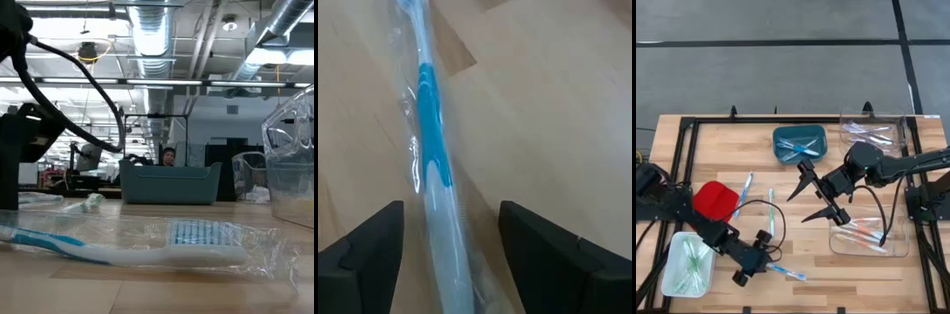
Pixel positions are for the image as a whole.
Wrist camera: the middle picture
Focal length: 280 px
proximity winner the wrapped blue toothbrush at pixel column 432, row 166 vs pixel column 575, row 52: the wrapped blue toothbrush at pixel column 432, row 166
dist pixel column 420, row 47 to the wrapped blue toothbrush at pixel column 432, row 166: 6 centimeters
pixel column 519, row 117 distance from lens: 13 centimeters
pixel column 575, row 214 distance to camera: 12 centimeters
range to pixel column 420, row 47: 14 centimeters
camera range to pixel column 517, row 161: 13 centimeters
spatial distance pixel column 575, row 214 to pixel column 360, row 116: 10 centimeters
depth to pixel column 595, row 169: 13 centimeters
